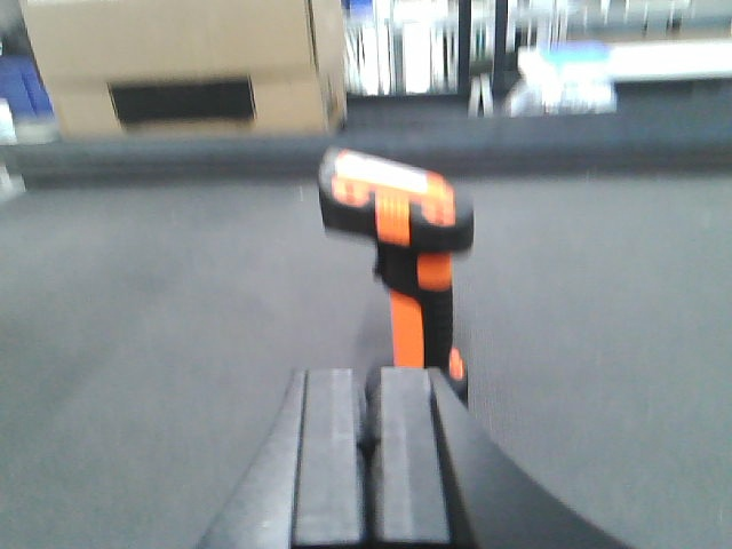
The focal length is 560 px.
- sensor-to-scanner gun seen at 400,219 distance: 35.1 cm
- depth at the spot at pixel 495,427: 40.8 cm
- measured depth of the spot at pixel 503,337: 50.5 cm
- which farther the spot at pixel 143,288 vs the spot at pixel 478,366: the spot at pixel 143,288
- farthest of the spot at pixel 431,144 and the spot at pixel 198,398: the spot at pixel 431,144
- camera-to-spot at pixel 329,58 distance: 98.8 cm
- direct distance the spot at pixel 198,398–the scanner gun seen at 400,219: 23.7 cm
